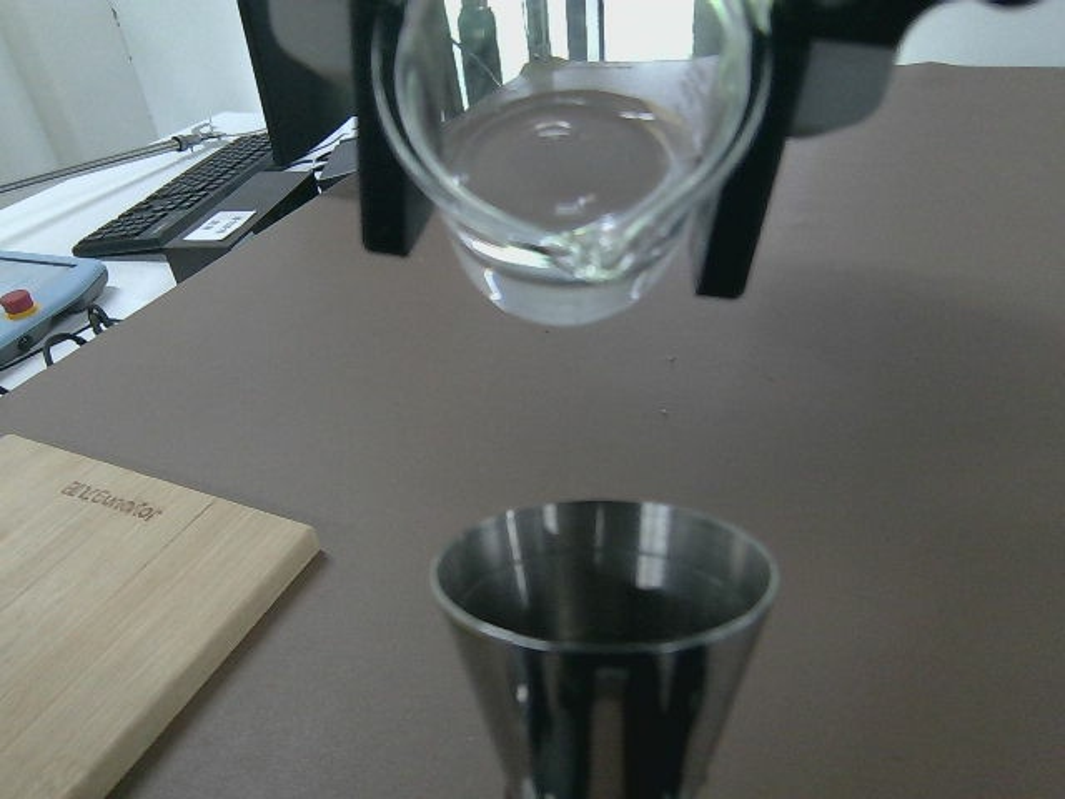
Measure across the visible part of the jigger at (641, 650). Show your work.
Actual span ≈ 3.8 cm
Edge pixels: (460, 650), (751, 650)
Span in pixels = 751 − 460 = 291 px
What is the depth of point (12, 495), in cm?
42.9
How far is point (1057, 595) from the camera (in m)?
0.337
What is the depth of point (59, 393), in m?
0.541
